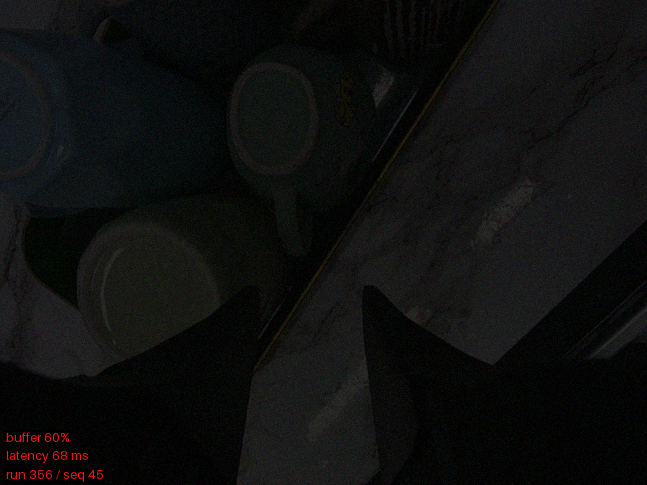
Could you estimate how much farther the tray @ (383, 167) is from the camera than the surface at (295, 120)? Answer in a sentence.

Taking the surface at (295, 120) as the reference, the tray @ (383, 167) is farther away by 4.6 centimetres.

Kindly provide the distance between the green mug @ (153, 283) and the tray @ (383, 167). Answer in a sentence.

Taking depth into account, the green mug @ (153, 283) and the tray @ (383, 167) are 13.3 centimetres apart.

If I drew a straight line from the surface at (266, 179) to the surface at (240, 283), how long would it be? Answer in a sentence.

Taking depth into account, the surface at (266, 179) and the surface at (240, 283) are 5.1 centimetres apart.

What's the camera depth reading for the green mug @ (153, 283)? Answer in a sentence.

The distance between the lens and the green mug @ (153, 283) is 17.1 centimetres.

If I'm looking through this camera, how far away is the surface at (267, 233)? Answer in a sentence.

The surface at (267, 233) sits 22.1 centimetres from the camera.

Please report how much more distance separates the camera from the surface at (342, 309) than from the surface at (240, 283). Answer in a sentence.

Depth-wise, the surface at (342, 309) exceeds the surface at (240, 283) by 7.4 centimetres.

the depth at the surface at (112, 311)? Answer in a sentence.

The depth of the surface at (112, 311) is 17.7 centimetres.

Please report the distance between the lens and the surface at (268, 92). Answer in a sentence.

As far as I can tell, the surface at (268, 92) is 17.6 centimetres from the camera.

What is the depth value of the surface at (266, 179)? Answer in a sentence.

The camera sees the surface at (266, 179) at a depth of 18.9 centimetres.

